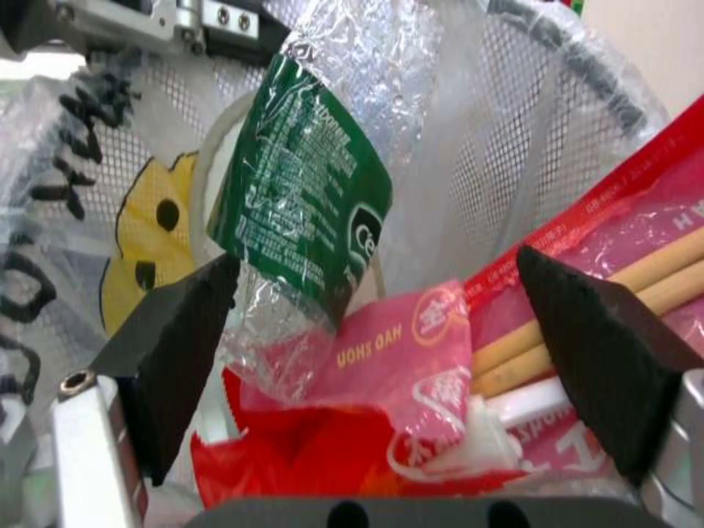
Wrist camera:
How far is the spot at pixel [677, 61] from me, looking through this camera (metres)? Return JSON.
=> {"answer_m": 0.789}
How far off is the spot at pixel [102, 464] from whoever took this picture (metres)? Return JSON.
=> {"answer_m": 0.058}
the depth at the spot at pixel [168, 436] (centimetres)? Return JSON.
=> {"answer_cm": 8.0}
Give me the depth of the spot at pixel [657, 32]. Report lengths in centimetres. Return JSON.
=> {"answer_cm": 82.0}
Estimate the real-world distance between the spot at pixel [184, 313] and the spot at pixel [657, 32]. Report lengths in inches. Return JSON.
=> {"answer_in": 44.5}
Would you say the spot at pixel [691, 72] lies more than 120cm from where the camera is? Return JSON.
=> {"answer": false}
